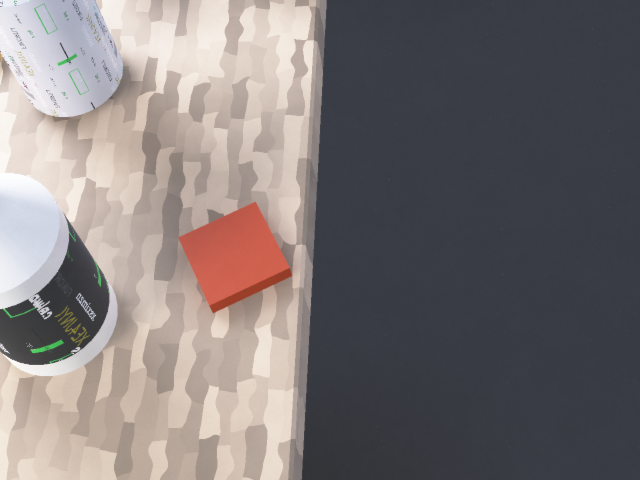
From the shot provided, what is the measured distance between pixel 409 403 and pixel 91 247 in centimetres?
83.8

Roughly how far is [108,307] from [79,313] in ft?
0.101

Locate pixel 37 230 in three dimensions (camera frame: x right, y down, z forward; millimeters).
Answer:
(-128, -4, 515)

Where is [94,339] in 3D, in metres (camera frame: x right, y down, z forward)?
(-0.116, 0.051, 0.585)

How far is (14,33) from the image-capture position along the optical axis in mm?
602

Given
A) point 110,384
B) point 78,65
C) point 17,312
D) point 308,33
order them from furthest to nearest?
point 308,33
point 78,65
point 110,384
point 17,312

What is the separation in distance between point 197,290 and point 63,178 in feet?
0.374

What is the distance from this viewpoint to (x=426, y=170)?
5.148 feet

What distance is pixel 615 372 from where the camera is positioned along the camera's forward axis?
54.76 inches

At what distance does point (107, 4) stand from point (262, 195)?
18.2cm

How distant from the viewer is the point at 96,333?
0.584 metres

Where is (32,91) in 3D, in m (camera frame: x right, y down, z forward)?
(-0.165, -0.085, 0.652)

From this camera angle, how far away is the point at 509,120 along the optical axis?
5.219 ft

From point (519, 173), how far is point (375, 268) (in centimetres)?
24.0

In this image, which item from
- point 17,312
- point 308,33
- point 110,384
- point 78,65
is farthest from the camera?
point 308,33

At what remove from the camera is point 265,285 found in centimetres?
59.8

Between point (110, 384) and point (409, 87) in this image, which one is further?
point (409, 87)

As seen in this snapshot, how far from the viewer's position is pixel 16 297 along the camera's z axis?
0.519 meters

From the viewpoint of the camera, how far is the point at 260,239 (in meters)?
0.605

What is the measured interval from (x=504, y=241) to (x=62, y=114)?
0.926 meters

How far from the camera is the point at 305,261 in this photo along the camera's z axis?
60.9cm

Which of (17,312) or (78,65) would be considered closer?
(17,312)
